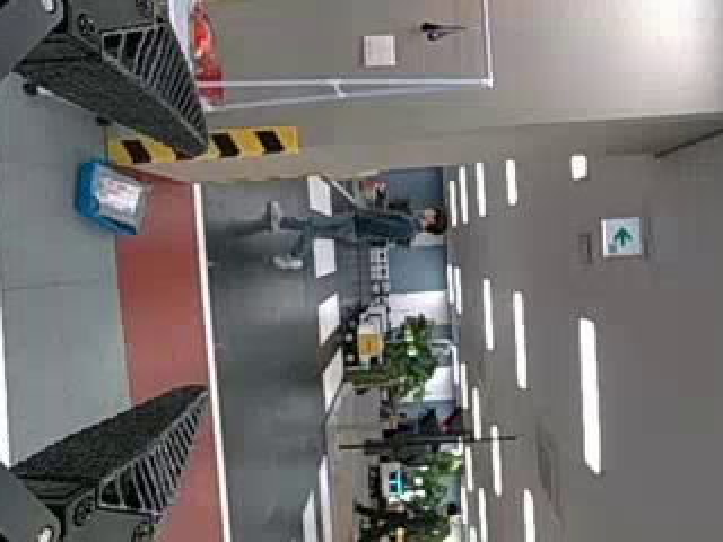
Which of these is closer to the viewer: the spot at column 10, row 177 or the spot at column 622, row 432? -> That's the spot at column 10, row 177.
Checking: how far is the spot at column 290, row 493 from the spot at column 586, row 98? In centimeters, please. Roughly is fine. -> Just about 421 cm.
Looking at this photo, would you say the spot at column 290, row 493 is nearer to the camera than the spot at column 586, row 98? Reply YES or NO. -> NO.
Need depth of the spot at column 35, row 138 from the camera. In centimeters, please. Roughly is fine. -> The spot at column 35, row 138 sits about 171 cm away.
I'm trying to figure out if the spot at column 697, row 211 or the spot at column 68, row 206 is closer to the camera. Which? -> the spot at column 68, row 206
